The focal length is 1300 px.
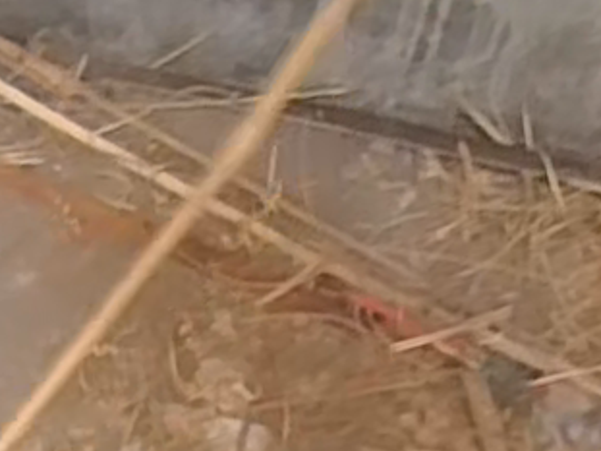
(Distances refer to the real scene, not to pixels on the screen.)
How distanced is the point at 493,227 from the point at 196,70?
26.5 centimetres

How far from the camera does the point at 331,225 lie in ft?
3.25

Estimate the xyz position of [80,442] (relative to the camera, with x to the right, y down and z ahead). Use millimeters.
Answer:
(-145, 143, 848)

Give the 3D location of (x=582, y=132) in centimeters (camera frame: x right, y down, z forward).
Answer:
(21.8, -7.2, 104.6)

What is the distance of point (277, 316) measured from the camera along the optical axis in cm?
93.6

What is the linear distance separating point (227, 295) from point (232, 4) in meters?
0.23

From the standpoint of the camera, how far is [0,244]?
0.94 m

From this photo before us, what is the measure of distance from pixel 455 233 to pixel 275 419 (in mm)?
215

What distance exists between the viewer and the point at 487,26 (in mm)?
983

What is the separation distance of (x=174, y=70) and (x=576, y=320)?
0.37m

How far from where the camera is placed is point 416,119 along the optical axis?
105.0cm

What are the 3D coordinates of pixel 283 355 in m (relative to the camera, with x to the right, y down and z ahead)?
(-0.013, 0.091, 0.919)

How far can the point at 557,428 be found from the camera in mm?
913

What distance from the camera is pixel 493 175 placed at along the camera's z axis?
40.45 inches

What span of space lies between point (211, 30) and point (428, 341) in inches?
11.83

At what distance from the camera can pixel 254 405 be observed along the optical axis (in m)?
0.89

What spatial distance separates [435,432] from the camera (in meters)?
0.90

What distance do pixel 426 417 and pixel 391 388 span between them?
31 mm
